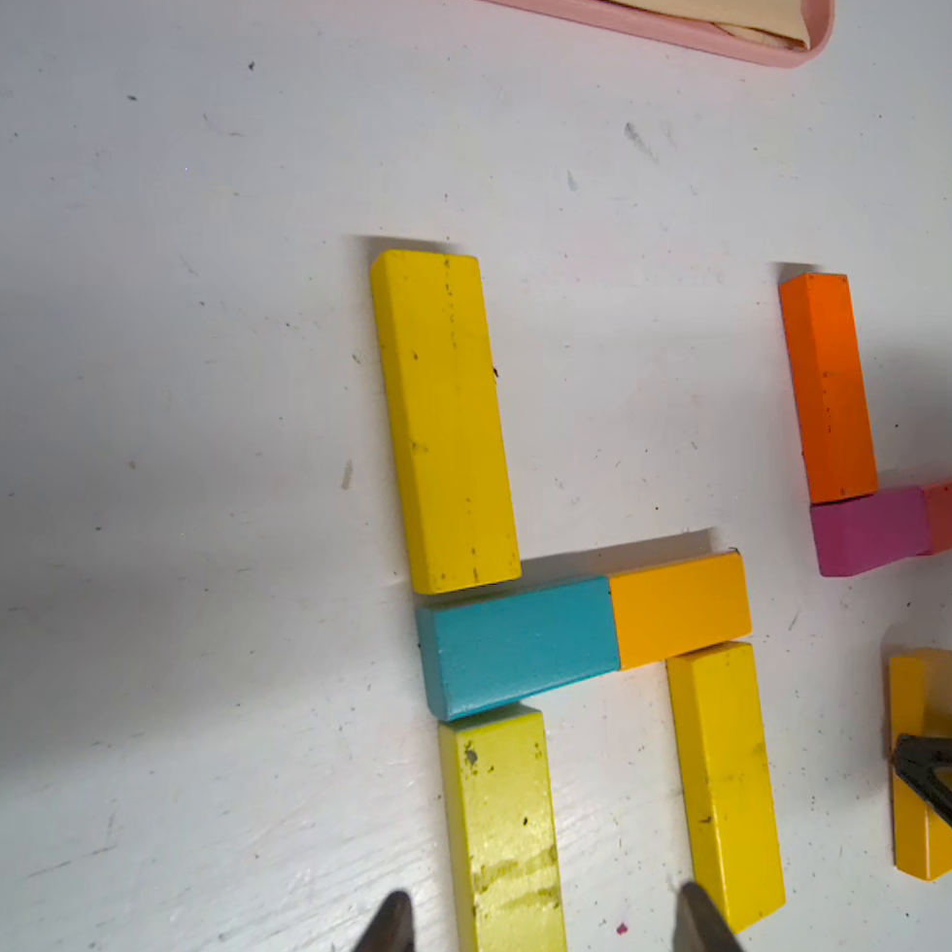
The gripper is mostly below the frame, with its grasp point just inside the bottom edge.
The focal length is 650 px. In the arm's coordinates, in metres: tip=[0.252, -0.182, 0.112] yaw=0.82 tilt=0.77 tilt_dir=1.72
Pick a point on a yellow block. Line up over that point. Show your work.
Yellow block: at (429, 295)
Spot straight below the gripper: (353, 776)
Offset right in the picture ≈ 0.013 m
Offset up in the picture ≈ 0.125 m
Picture right, in the arm's axes = (cos(yaw), sin(yaw)) = (cos(0.82), sin(0.82)) = (0.682, 0.731)
Picture up, in the arm's axes = (-sin(yaw), cos(yaw)) = (-0.731, 0.682)
Move = offset right · picture right + offset up · picture up = 0.013 · (0.682, 0.731) + 0.125 · (-0.731, 0.682) = (-0.083, 0.095) m
New position = tip + move = (0.252, -0.182) + (-0.083, 0.095) = (0.169, -0.087) m
Distance to move = √((-0.083)² + 0.095²) = 0.126 m
Lined up to begin with (within 0.02 m)? 0.126 ≥ 0.02, so no
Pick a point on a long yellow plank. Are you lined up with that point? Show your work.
Long yellow plank: at (714, 675)
Spot straight below the gripper: (353, 776)
Offset right in the picture ≈ 0.119 m
Offset up in the picture ≈ 0.022 m
Picture right, in the arm's axes = (cos(yaw), sin(yaw)) = (cos(0.82), sin(0.82)) = (0.682, 0.731)
Picture up, in the arm's axes = (-sin(yaw), cos(yaw)) = (-0.731, 0.682)
Move = offset right · picture right + offset up · picture up = 0.119 · (0.682, 0.731) + 0.022 · (-0.731, 0.682) = (0.065, 0.102) m
New position = tip + move = (0.252, -0.182) + (0.065, 0.102) = (0.317, -0.080) m
Distance to move = √(0.065² + 0.102²) = 0.121 m
Lined up (within 0.02 m)? 0.121 ≥ 0.02, so no
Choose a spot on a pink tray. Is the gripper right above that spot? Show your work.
Pink tray: at (721, 40)
Spot straight below the gripper: (353, 776)
Offset right in the picture ≈ 0.131 m
Offset up in the picture ≈ 0.252 m
Picture right, in the arm's axes = (cos(yaw), sin(yaw)) = (cos(0.82), sin(0.82)) = (0.682, 0.731)
Picture up, in the arm's axes = (-sin(yaw), cos(yaw)) = (-0.731, 0.682)
Move = offset right · picture right + offset up · picture up = 0.131 · (0.682, 0.731) + 0.252 · (-0.731, 0.682) = (-0.095, 0.268) m
New position = tip + move = (0.252, -0.182) + (-0.095, 0.268) = (0.157, 0.086) m
Distance to move = √((-0.095)² + 0.268²) = 0.284 m
Lined up (within 0.02 m)? 0.284 ≥ 0.02, so no
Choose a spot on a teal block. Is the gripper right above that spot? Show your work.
Teal block: at (507, 647)
Spot straight below the gripper: (353, 776)
Offset right in the picture ≈ 0.038 m
Offset up in the picture ≈ 0.033 m
Picture right, in the arm's axes = (cos(yaw), sin(yaw)) = (cos(0.82), sin(0.82)) = (0.682, 0.731)
Picture up, in the arm's axes = (-sin(yaw), cos(yaw)) = (-0.731, 0.682)
Move = offset right · picture right + offset up · picture up = 0.038 · (0.682, 0.731) + 0.033 · (-0.731, 0.682) = (0.002, 0.050) m
New position = tip + move = (0.252, -0.182) + (0.002, 0.050) = (0.254, -0.132) m
Distance to move = √(0.002² + 0.050²) = 0.050 m
Lined up (within 0.02 m)? 0.050 ≥ 0.02, so no
